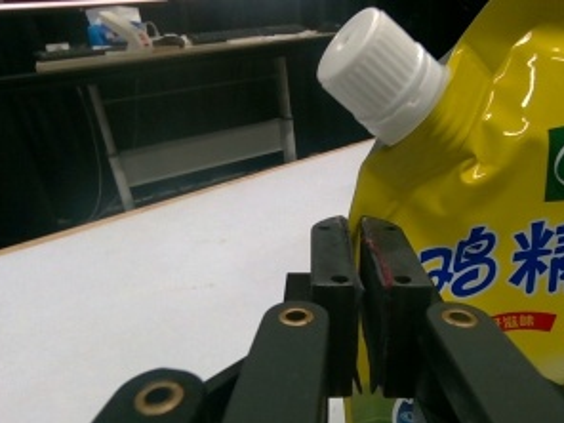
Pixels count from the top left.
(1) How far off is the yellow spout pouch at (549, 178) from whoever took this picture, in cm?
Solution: The camera is 9.9 centimetres from the yellow spout pouch at (549, 178).
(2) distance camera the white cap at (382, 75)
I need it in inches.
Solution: 3.6 inches.
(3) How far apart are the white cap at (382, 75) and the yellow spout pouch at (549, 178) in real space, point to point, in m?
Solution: About 0.047 metres apart.
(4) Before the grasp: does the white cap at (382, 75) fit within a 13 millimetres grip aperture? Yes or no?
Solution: No.
